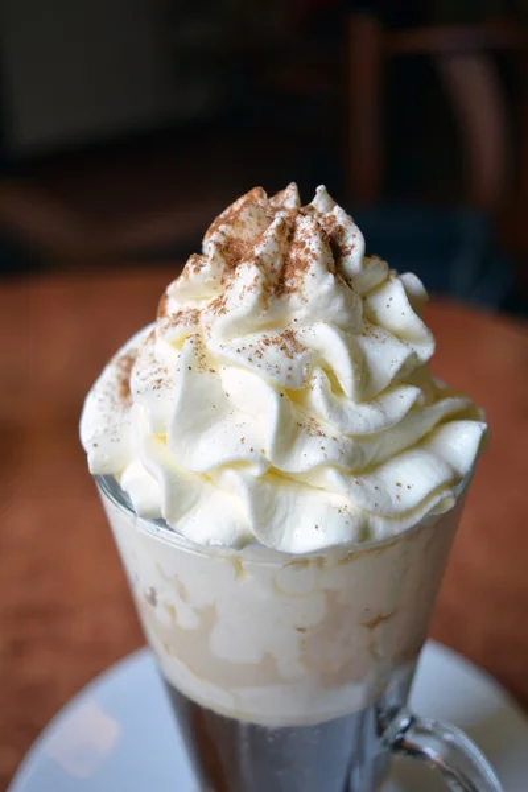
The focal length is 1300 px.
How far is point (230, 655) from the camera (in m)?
0.274
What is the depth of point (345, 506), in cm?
25.7
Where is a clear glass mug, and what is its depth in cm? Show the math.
Pixel: (295, 655)
Opposite edges: (108, 520), (496, 782)
Apparent size = sqrt((496 - 108)^2 + (782 - 520)^2) = 468 px
Physical size: about 10.0 cm
Depth = focal length * physical size / apparent size = 1300 * 10.0 / 468 = 27.8 cm
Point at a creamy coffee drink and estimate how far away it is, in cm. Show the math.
Pixel: (281, 491)
Opposite edges: (281, 196), (287, 787)
Apparent size = sqrt((287 - 281)^2 + (787 - 196)^2) = 591 px
Physical size: about 12.3 cm
Depth = focal length * physical size / apparent size = 1300 * 12.3 / 591 = 27.1 cm
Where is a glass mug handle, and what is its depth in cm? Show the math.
Pixel: (441, 751)
Opposite edges: (391, 721), (500, 787)
Apparent size = sqrt((500 - 391)^2 + (787 - 721)^2) = 127 px
Physical size: about 3.0 cm
Depth = focal length * physical size / apparent size = 1300 * 3.0 / 127 = 30.7 cm
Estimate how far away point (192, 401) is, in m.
0.265
